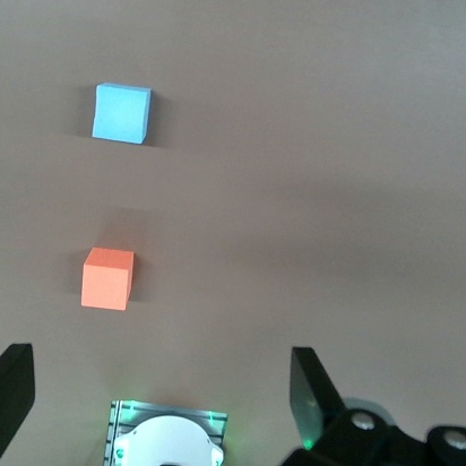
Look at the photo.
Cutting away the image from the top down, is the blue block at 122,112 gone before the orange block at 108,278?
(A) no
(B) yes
B
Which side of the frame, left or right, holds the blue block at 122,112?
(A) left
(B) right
A
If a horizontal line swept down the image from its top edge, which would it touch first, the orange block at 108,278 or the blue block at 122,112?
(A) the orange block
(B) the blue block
B
